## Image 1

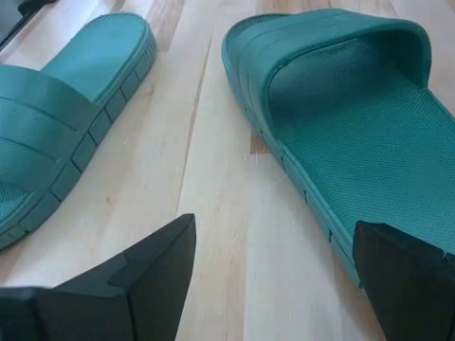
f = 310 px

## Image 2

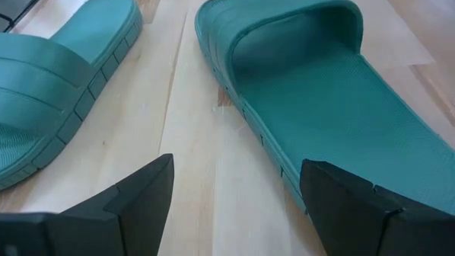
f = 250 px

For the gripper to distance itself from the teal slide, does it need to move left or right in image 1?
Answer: Right
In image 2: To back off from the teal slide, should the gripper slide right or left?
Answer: Right
